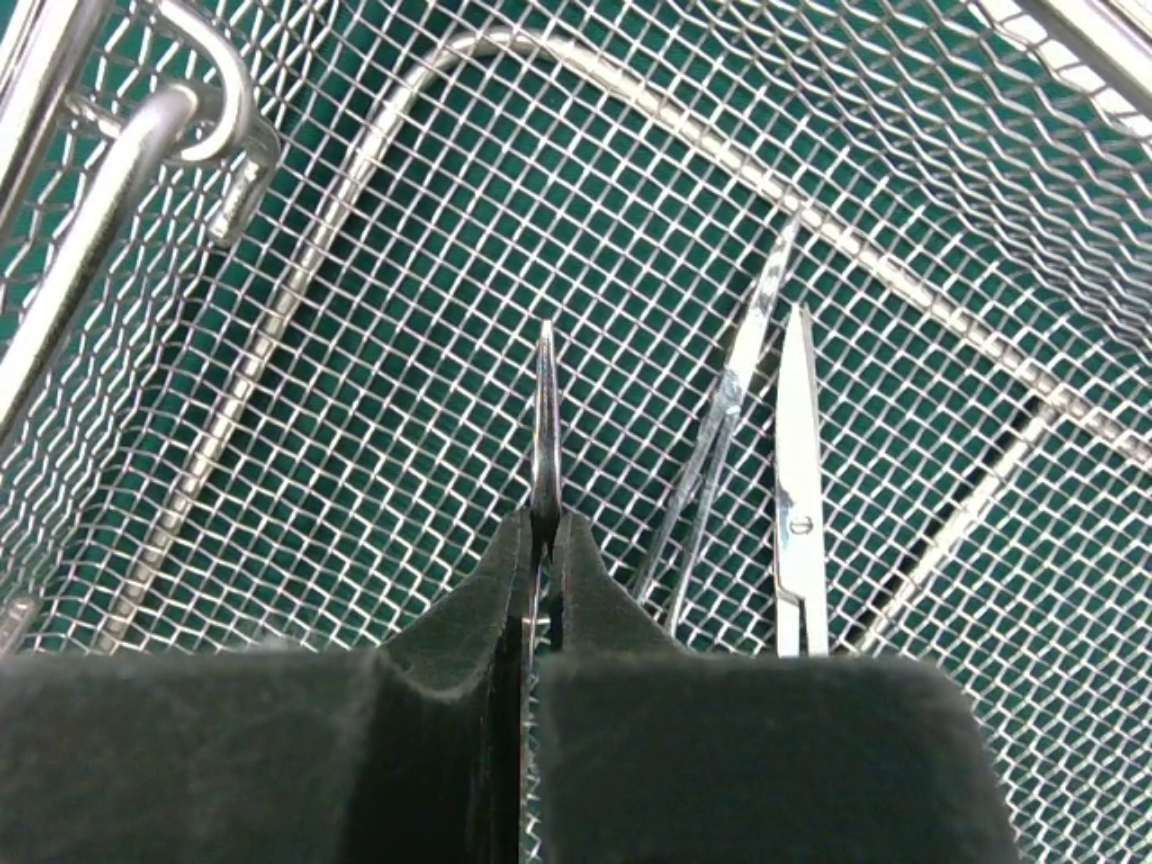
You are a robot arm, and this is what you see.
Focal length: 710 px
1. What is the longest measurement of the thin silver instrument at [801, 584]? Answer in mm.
71 mm
